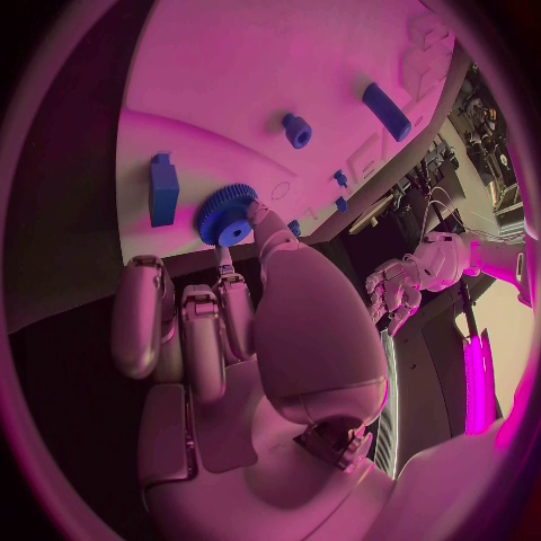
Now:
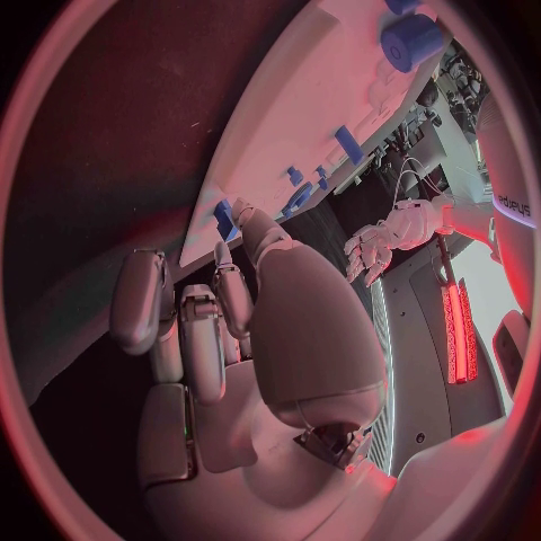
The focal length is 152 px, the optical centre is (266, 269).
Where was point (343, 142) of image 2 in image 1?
[376, 104]
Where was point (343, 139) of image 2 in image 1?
[375, 100]
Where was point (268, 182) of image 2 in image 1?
[253, 127]
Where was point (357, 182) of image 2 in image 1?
[374, 223]
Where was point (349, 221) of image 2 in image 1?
[365, 265]
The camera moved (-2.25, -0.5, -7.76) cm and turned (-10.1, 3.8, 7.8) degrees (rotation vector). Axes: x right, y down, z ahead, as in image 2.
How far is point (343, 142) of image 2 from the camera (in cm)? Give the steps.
In image 1: (376, 104)
Lens distortion: too large to triangulate
Depth by eye: about 13.0 cm
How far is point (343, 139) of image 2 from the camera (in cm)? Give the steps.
In image 1: (375, 100)
Lens distortion: too large to triangulate
Depth by eye: about 12.8 cm
